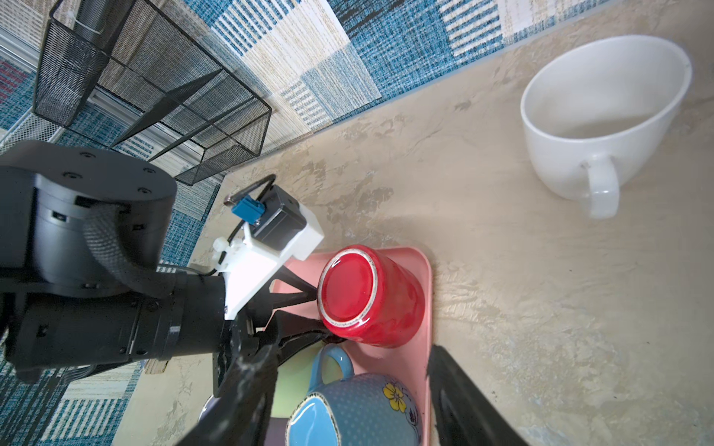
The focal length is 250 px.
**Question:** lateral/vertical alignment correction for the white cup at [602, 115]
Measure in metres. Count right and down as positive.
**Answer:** (0.222, -0.065)

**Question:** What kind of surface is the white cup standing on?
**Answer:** A beige, stone-look tabletop

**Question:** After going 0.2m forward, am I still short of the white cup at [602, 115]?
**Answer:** no

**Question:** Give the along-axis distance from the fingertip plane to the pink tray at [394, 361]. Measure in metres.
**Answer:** 0.115

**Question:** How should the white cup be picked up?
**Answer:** Grip it gently by the handle or rim, since it may be breakable.

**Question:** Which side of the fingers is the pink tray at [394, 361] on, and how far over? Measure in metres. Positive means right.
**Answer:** 0.047

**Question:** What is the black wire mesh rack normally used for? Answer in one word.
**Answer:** Storage

